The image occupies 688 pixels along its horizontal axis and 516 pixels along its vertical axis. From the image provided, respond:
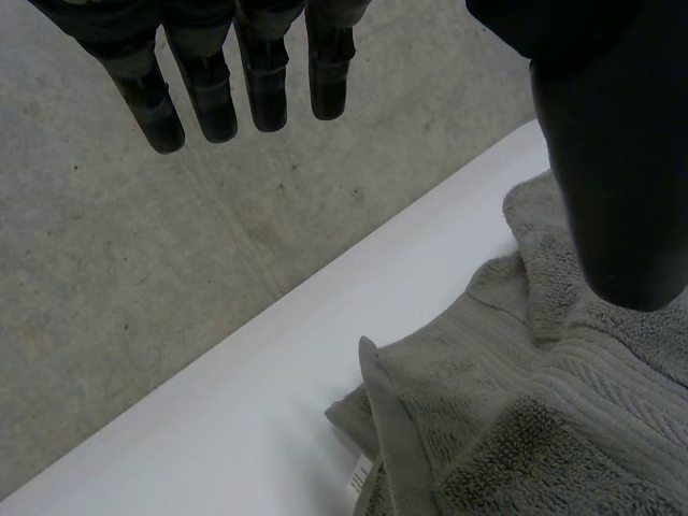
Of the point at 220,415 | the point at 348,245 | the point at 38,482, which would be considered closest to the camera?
the point at 220,415

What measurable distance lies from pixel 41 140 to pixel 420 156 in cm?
60.0

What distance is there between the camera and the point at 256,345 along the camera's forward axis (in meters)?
0.550

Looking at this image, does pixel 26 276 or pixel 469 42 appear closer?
pixel 26 276

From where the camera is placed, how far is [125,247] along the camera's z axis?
1.959ft

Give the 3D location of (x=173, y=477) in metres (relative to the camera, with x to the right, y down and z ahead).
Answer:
(-0.146, 0.184, 0.355)

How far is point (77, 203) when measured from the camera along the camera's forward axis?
0.571 meters

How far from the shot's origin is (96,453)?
1.692 feet

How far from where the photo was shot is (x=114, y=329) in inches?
23.45

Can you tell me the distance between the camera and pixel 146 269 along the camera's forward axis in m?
0.610

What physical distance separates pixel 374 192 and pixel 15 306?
0.561 m

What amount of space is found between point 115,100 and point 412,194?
50.4 centimetres

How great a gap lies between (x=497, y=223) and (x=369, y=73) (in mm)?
405

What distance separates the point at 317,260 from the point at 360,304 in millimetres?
246

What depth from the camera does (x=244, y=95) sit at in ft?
2.152

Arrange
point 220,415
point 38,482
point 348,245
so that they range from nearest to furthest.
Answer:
1. point 220,415
2. point 38,482
3. point 348,245

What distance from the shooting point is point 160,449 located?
41.8cm

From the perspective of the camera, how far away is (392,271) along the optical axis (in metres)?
0.534

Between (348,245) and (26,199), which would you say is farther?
(348,245)

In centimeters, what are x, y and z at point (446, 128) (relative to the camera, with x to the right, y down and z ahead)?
(19.8, -26.0, 82.3)

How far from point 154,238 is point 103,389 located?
22.6 centimetres

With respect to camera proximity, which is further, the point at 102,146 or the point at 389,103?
the point at 389,103

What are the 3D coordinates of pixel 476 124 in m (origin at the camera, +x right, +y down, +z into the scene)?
(0.268, -0.280, 0.854)
